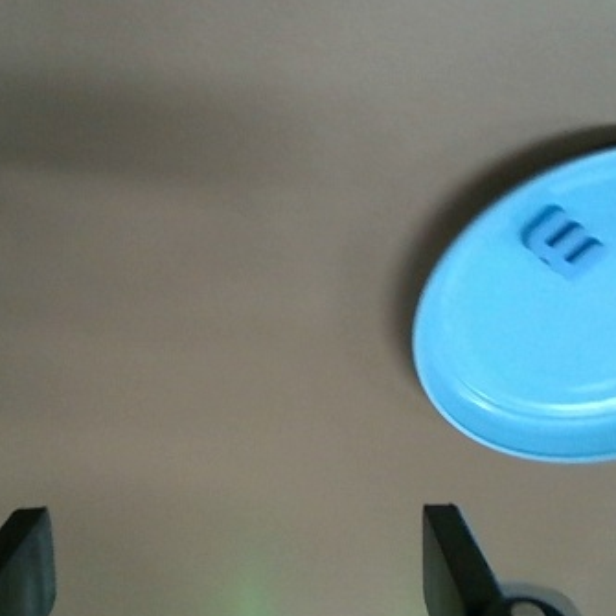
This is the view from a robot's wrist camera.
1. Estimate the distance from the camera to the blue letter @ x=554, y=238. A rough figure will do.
approximately 13 inches
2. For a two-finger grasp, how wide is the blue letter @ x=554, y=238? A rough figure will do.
approximately 1 inch
